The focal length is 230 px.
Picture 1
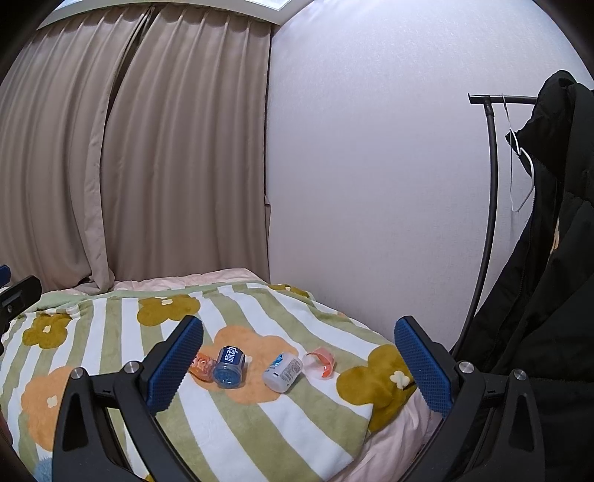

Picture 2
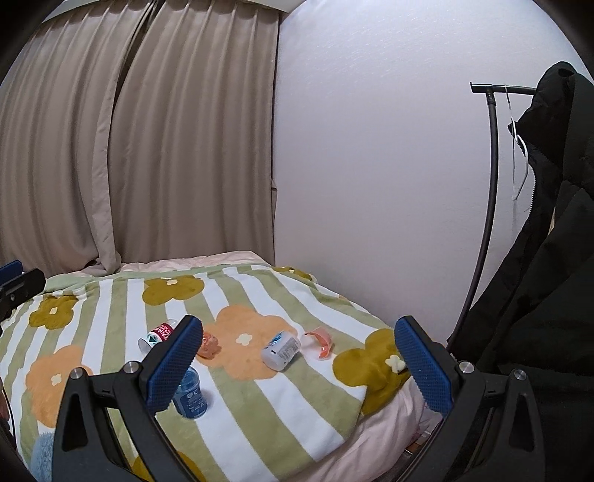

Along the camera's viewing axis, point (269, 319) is 597 millimeters out.
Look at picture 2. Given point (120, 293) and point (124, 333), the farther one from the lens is point (120, 293).
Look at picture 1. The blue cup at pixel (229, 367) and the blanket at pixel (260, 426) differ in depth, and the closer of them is the blanket.
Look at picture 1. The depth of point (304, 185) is 958 millimeters.
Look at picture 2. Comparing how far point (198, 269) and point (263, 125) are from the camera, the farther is point (263, 125).
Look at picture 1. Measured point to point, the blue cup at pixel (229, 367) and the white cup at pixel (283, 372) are 107 millimeters apart.
